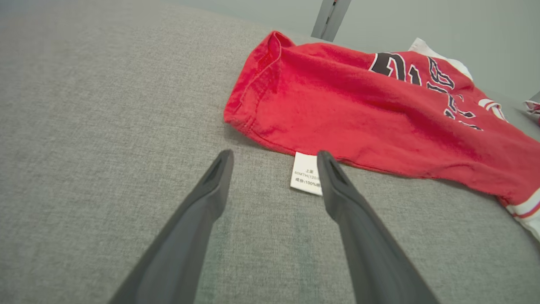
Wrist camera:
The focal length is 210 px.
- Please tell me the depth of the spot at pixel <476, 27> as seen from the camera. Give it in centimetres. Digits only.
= 61.3
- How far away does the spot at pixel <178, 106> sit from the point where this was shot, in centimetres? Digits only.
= 16.8
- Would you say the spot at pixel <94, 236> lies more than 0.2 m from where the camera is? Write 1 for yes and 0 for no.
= 0
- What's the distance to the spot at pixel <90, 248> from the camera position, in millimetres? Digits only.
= 104
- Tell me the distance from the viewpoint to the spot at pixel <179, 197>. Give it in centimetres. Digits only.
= 12.8
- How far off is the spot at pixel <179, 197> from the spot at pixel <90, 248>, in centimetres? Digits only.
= 5.0
